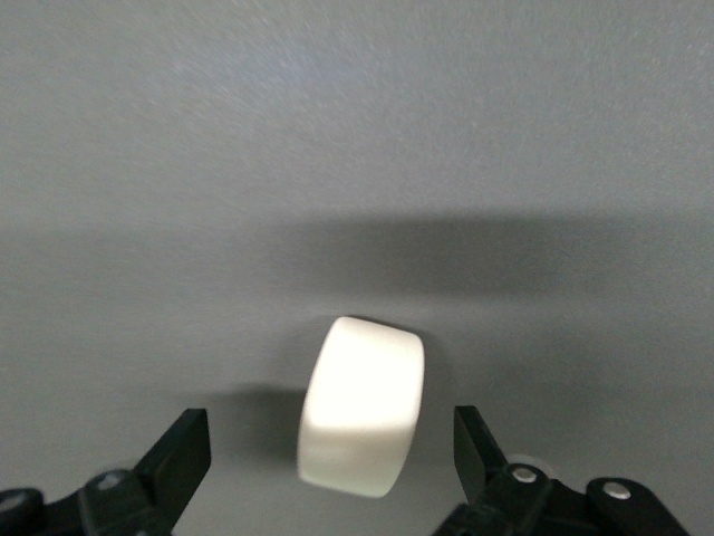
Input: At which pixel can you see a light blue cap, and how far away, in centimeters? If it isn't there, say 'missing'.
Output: missing
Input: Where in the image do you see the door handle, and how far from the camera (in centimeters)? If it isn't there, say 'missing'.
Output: missing
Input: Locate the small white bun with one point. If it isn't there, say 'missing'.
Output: column 363, row 402
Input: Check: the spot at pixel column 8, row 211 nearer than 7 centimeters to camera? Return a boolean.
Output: False
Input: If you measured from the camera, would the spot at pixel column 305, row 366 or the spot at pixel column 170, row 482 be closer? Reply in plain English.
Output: It's the spot at pixel column 170, row 482.
